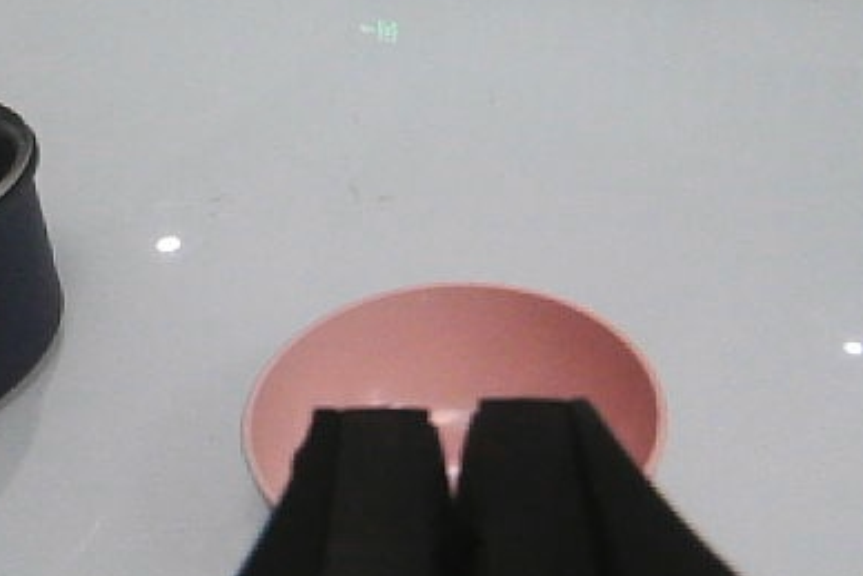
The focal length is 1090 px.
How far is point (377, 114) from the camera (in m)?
0.68
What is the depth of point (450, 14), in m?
0.83
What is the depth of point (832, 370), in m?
0.45
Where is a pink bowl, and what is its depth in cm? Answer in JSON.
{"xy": [437, 348], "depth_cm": 41.2}
